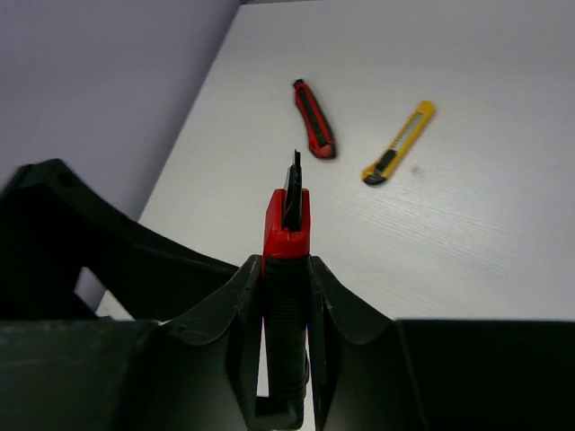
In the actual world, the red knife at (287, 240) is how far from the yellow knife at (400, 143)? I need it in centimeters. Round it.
38 centimeters
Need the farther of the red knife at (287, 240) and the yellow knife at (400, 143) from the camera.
the yellow knife
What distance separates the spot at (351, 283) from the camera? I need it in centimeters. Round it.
43 centimeters
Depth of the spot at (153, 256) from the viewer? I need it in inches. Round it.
7 inches
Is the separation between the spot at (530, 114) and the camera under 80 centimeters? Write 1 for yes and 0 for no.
1
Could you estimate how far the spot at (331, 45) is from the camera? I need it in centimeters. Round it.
56 centimeters
